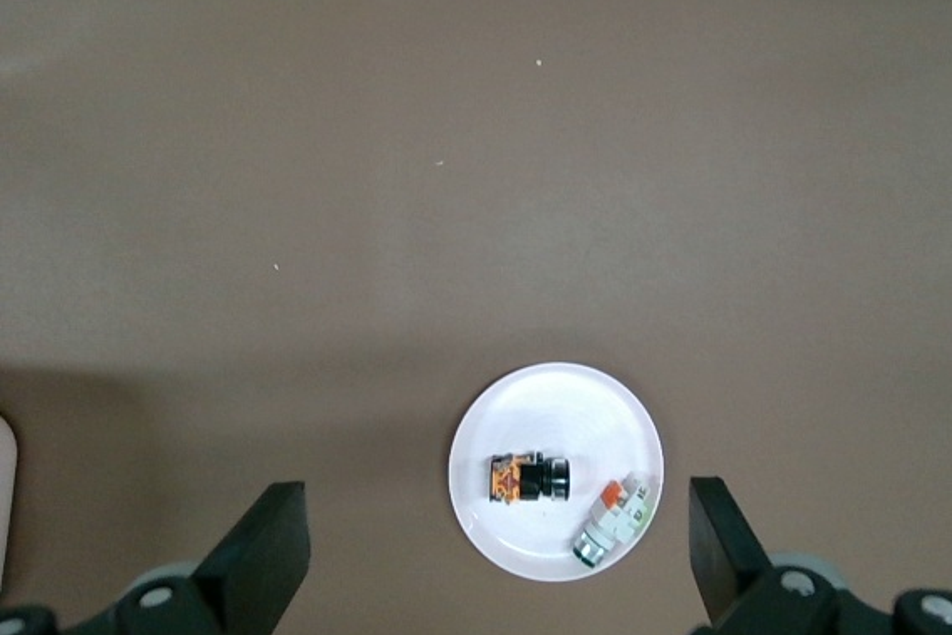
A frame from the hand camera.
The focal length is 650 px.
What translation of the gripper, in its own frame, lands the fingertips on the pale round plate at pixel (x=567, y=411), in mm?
38 mm right / 123 mm down / 393 mm forward.
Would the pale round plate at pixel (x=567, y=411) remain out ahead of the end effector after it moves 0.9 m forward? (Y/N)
N.
